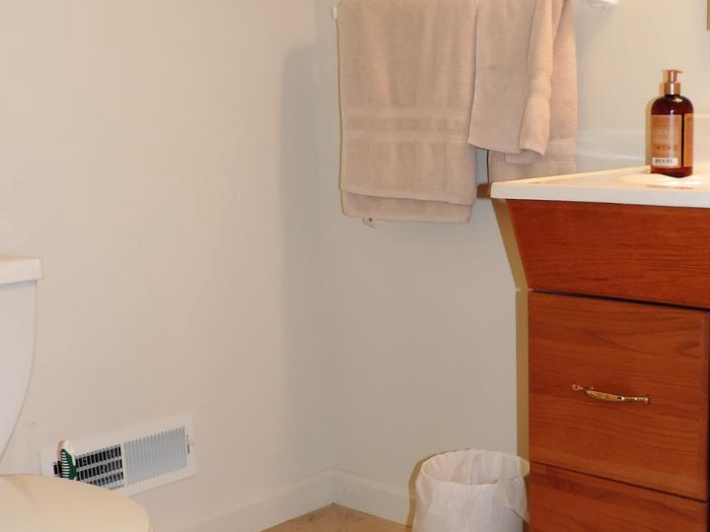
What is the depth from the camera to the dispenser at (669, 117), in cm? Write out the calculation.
Edge pixels: (670, 69), (669, 177)
Real span parallel to the image plane: about 17.1 cm
Span in pixels = sqrt((670 - 669)^2 + (177 - 69)^2) = 108 px
Focal length: about 1050 px
Depth = focal length * real span / span in pixels = 1050 * 17.1 / 108 = 166.2 cm
